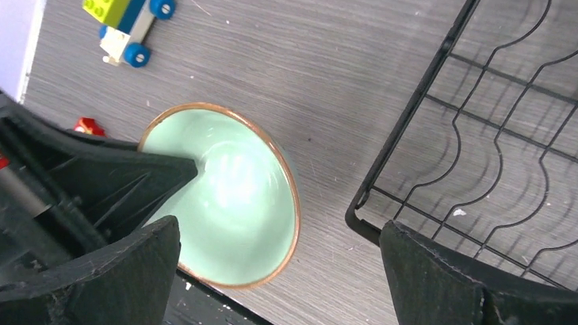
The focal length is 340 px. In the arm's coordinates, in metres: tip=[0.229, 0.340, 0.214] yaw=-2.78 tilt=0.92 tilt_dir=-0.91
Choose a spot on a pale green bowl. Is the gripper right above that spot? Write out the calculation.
Pale green bowl: at (235, 207)
Spot straight below the gripper: (306, 219)
Gap right in the picture ≈ -0.067 m
Gap up in the picture ≈ 0.002 m
Picture right, in the arm's axes = (cos(yaw), sin(yaw)) = (cos(-2.78), sin(-2.78)) = (-0.935, -0.354)
Picture up, in the arm's axes = (-sin(yaw), cos(yaw)) = (0.354, -0.935)
Move = gap right * picture right + gap up * picture up = -0.067 * (-0.935, -0.354) + 0.002 * (0.354, -0.935) = (0.063, 0.022) m
New position = tip + move = (0.229, 0.340) + (0.063, 0.022) = (0.292, 0.362) m
Distance to move = sqrt(0.063^2 + 0.022^2) = 0.067 m
Lined up (within 0.02 m)? 0.067 >= 0.02, so no
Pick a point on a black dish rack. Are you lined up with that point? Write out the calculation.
Black dish rack: at (496, 175)
Spot straight below the gripper: (306, 219)
Gap right in the picture ≈ 0.121 m
Gap up in the picture ≈ 0.026 m
Picture right, in the arm's axes = (cos(yaw), sin(yaw)) = (cos(-2.78), sin(-2.78)) = (-0.935, -0.354)
Picture up, in the arm's axes = (-sin(yaw), cos(yaw)) = (0.354, -0.935)
Move = gap right * picture right + gap up * picture up = 0.121 * (-0.935, -0.354) + 0.026 * (0.354, -0.935) = (-0.104, -0.067) m
New position = tip + move = (0.229, 0.340) + (-0.104, -0.067) = (0.125, 0.273) m
Distance to move = sqrt((-0.104)^2 + (-0.067)^2) = 0.124 m
Lined up (within 0.02 m)? 0.124 >= 0.02, so no
